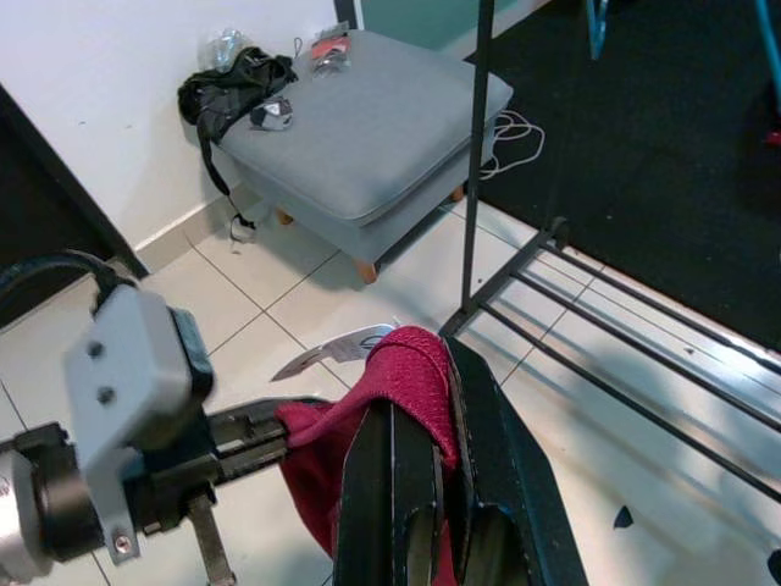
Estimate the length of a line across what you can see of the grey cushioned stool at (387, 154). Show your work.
Physical span ≈ 50.0 cm
Edge pixels: (294, 65), (439, 203)
Span in the image = √((439 − 294)² + (203 − 65)²) = 200 px
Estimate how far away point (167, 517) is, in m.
0.210
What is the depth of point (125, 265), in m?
1.337
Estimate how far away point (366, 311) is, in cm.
120.7
